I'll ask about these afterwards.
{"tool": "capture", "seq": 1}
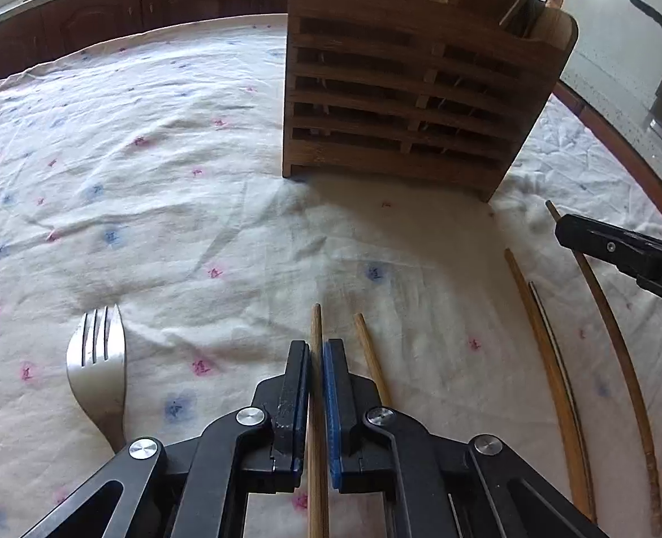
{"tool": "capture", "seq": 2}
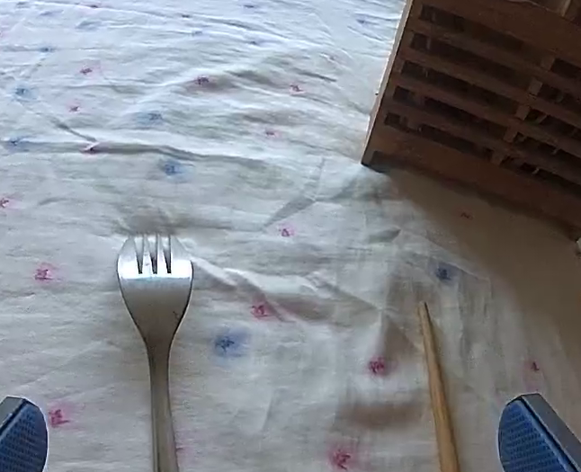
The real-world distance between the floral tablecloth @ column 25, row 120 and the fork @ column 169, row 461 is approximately 19.5 cm.
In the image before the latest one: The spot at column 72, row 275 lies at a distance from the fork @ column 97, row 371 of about 6.2 cm.
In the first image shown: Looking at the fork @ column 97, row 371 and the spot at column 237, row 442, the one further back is the fork @ column 97, row 371.
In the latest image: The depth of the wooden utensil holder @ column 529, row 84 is 24.8 cm.
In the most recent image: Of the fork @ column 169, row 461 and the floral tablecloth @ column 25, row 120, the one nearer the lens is the fork.
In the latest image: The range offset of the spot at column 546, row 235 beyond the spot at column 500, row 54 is 5.5 cm.
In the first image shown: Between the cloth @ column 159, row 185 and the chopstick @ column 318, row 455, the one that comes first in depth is the chopstick.
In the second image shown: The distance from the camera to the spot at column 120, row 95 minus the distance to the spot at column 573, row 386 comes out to 7.3 cm.
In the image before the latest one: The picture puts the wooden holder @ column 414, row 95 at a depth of 15.8 cm.
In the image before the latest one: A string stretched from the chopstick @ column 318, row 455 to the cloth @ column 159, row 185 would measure 16.5 cm.
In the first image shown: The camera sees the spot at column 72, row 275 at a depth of 14.0 cm.
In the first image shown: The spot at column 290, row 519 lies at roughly 10.2 cm from the camera.
